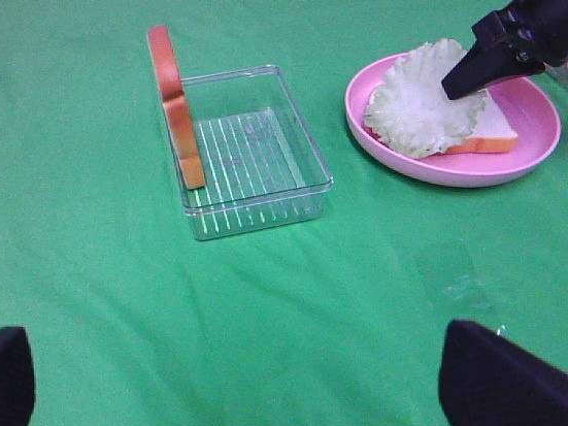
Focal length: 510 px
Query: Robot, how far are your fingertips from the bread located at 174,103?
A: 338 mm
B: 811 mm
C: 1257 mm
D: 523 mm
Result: A
